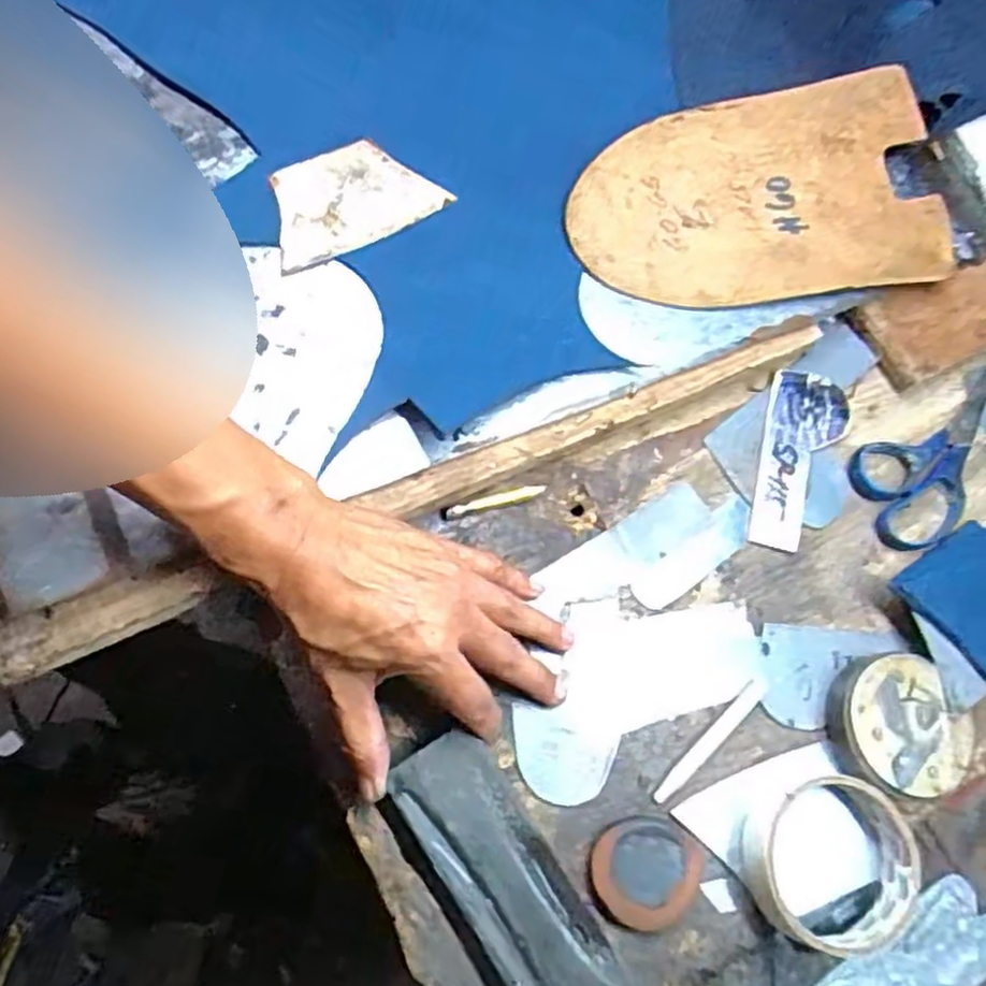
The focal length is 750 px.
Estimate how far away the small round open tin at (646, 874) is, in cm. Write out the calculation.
Edge pixels: (646, 816), (646, 933)
True span ≈ 5.8 cm
Span in pixels = 933 - 816 = 117 px
Depth = focal length * true span / span in pixels = 750 * 5.8 / 117 = 37.2 cm
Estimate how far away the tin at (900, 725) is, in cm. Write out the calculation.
Edge pixels: (826, 725), (973, 725)
True span ≈ 8.1 cm
Span in pixels = 973 - 826 = 147 px
Depth = focal length * true span / span in pixels = 750 * 8.1 / 147 = 41.3 cm
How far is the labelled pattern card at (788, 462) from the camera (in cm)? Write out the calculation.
Edge pixels: (815, 374), (782, 552)
True span ≈ 11.4 cm
Span in pixels = sqrt((815 - 782)^2 + (552 - 374)^2) = 181 px
Depth = focal length * true span / span in pixels = 750 * 11.4 / 181 = 47.2 cm
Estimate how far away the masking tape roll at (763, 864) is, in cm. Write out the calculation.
Edge pixels: (832, 774), (831, 957)
True span ≈ 9.4 cm
Span in pixels = sqrt((832 - 831)^2 + (957 - 774)^2) = 183 px
Depth = focal length * true span / span in pixels = 750 * 9.4 / 183 = 38.5 cm
